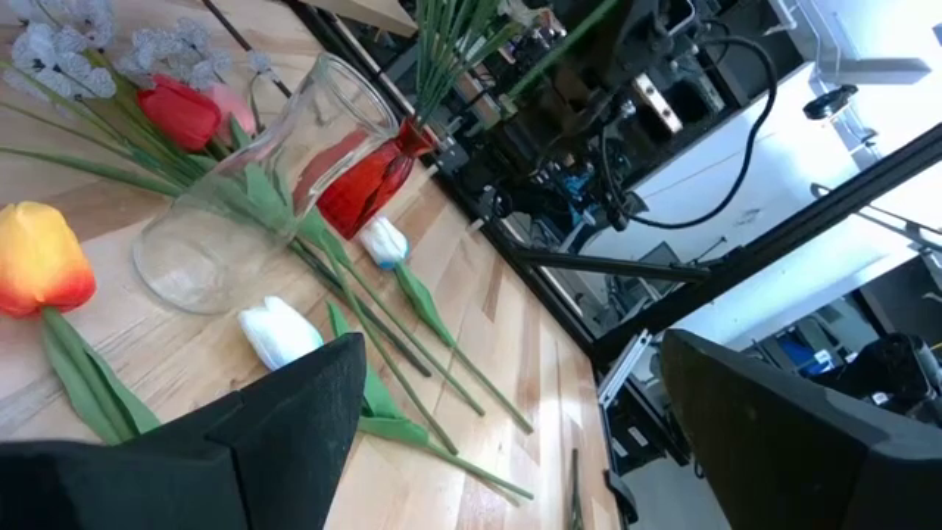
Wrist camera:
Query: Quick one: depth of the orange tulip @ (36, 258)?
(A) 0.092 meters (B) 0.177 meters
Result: B
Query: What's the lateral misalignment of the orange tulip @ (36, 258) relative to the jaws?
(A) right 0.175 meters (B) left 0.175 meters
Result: B
